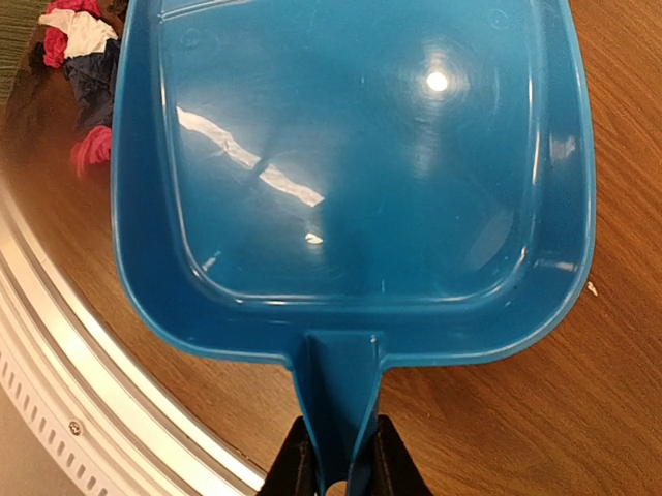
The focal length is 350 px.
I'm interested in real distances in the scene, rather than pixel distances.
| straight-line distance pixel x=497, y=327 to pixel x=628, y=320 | 14.6 cm |
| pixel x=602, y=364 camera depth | 14.5 cm |
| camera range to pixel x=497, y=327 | 7.4 cm |
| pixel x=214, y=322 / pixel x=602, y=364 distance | 19.1 cm |
